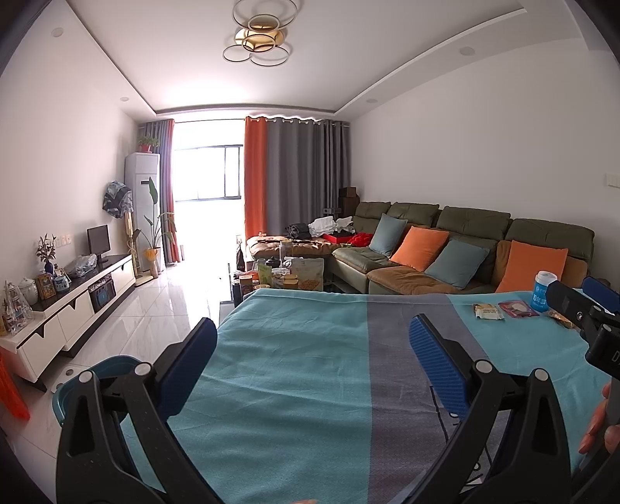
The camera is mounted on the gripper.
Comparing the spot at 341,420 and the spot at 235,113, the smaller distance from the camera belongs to the spot at 341,420.
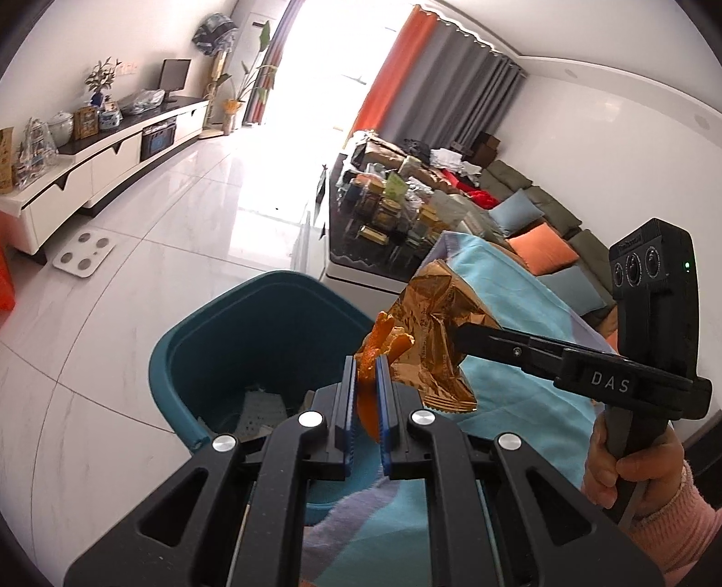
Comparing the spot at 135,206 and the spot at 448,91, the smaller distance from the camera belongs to the spot at 135,206.
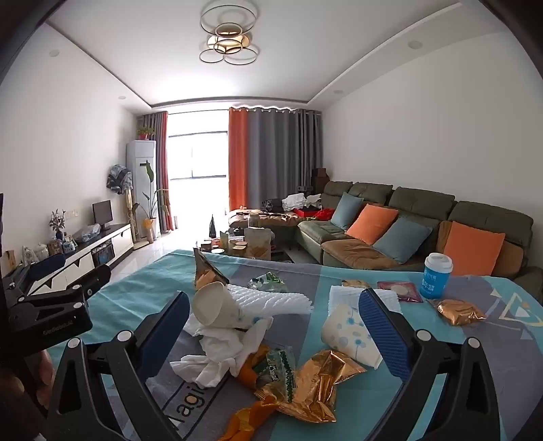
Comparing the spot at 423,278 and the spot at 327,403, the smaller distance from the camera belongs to the spot at 327,403.
